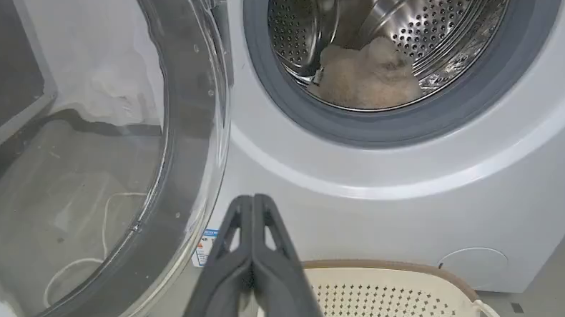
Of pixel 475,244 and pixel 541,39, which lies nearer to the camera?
pixel 541,39
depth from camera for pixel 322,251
about 0.603 m
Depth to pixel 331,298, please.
about 0.565 m
